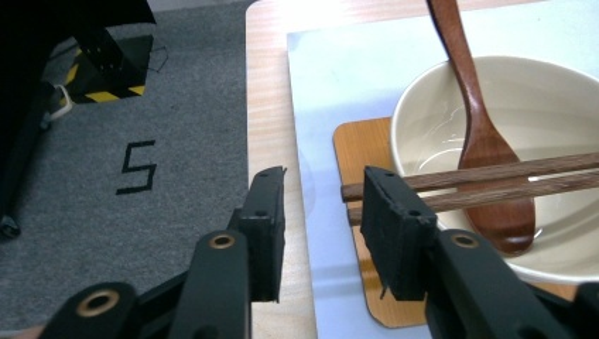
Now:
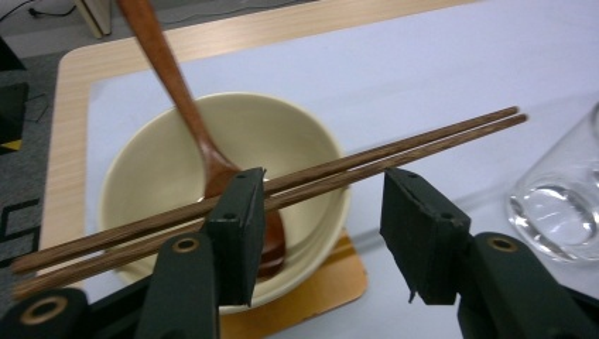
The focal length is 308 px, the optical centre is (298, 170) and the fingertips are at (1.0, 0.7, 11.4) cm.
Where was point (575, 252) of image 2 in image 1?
out of view
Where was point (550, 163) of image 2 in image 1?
out of view
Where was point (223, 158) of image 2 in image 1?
[490, 123]
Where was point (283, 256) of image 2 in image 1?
[530, 234]
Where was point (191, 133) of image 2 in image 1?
[463, 91]
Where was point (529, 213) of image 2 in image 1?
out of view
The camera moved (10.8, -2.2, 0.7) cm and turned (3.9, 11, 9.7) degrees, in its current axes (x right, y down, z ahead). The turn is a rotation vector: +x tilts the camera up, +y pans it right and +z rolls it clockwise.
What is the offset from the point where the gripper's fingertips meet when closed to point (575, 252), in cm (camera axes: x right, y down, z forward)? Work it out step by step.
Same point in image 1: out of view, so can't triangulate
Depth by eye ≈ 18.9 cm
Right of the camera ≈ 17.2 cm
Down from the camera ≈ 5.1 cm
From the fingertips = (right, down, depth) − fingertips = (17.2, 5.1, 18.9) − (1.0, 0.7, 11.4) = (16.2, 4.4, 7.5) cm
If I closed now, would that point be between the fingertips? no
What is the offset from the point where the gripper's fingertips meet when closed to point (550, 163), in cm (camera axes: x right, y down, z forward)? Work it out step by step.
Same point in image 1: out of view, so can't triangulate
Depth by eye ≈ 17.9 cm
Right of the camera ≈ 14.8 cm
Down from the camera ≈ -0.4 cm
From the fingertips = (right, down, depth) − fingertips = (14.8, -0.4, 17.9) − (1.0, 0.7, 11.4) = (13.8, -1.1, 6.5) cm
If I closed now, would that point be between the fingertips? no
